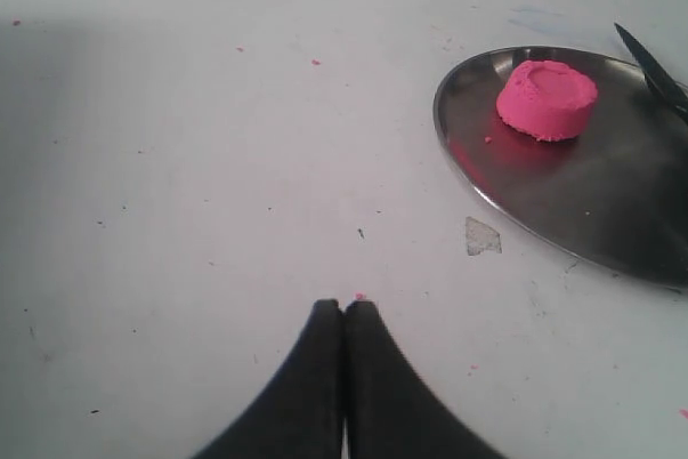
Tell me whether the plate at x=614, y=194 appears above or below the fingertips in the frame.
above
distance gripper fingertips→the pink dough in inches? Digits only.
12.8
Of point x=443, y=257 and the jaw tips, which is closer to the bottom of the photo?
the jaw tips
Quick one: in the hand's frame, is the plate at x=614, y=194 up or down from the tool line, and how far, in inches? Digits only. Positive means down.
2.5
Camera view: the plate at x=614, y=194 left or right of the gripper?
right
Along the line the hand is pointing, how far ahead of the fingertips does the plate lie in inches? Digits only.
9.9
